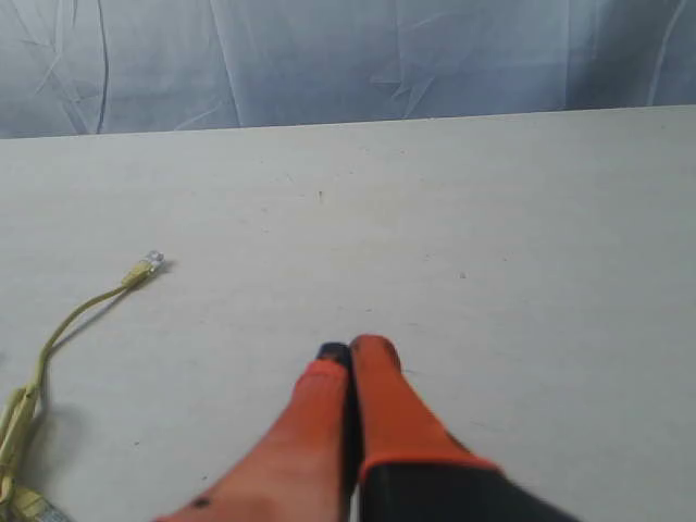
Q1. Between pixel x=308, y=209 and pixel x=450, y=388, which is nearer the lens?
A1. pixel x=450, y=388

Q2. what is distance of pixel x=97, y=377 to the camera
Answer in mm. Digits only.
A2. 352

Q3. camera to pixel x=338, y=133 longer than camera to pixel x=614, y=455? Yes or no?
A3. Yes.

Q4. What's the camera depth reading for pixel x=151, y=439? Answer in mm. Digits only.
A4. 310

